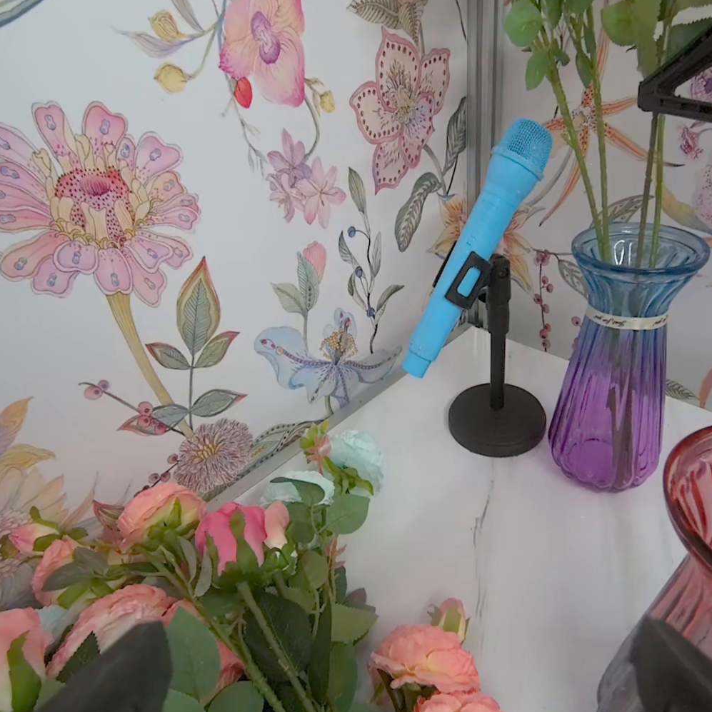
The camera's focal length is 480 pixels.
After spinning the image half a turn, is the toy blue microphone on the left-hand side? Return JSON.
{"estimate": "yes"}
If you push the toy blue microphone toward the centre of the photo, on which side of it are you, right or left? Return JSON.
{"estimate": "right"}
